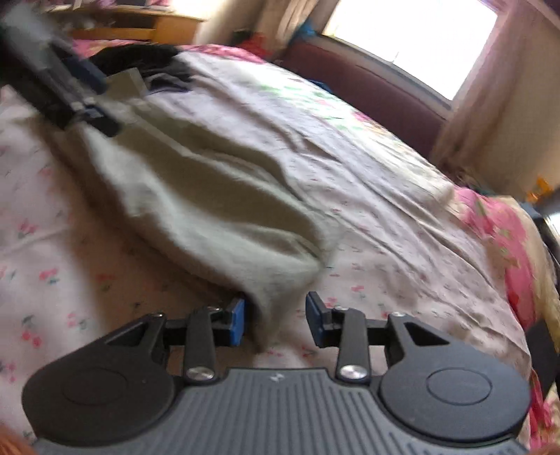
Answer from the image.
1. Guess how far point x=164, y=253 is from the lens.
About 166 millimeters
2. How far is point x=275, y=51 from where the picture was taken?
About 1990 millimeters
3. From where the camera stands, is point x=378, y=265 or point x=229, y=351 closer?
Point x=229, y=351
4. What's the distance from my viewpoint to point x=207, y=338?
About 72 millimeters
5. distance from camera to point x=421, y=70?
About 1725 millimeters
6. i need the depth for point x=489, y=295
About 395 millimeters
